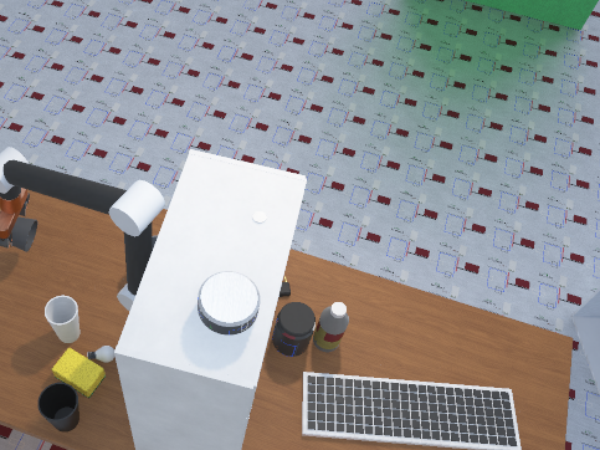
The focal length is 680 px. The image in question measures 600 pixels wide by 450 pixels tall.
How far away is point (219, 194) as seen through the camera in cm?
105.3

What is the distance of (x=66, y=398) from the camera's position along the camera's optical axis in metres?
1.278

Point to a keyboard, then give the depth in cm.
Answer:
(409, 412), 139.6 cm

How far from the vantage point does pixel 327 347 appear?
144.1 centimetres

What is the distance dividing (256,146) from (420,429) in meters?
1.583

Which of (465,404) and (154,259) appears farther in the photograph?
(465,404)

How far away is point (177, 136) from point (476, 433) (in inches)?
68.35

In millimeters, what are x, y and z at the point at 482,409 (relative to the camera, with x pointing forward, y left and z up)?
(1423, -367, -374)

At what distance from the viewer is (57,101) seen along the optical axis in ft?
8.933

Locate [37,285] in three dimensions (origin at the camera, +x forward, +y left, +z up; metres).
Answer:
(1.449, 0.574, -0.132)

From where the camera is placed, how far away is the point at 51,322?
1291mm

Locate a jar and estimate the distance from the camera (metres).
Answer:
(293, 328), 1.360 metres

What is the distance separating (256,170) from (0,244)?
596mm

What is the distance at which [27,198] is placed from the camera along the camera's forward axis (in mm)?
1397

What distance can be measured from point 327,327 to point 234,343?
484 mm

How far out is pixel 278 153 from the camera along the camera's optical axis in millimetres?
2724

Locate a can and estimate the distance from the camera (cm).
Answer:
(227, 302), 91.2 cm

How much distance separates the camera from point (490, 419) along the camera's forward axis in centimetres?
141.3

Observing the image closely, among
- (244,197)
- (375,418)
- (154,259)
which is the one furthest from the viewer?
(375,418)

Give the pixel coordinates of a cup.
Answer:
[62, 313]
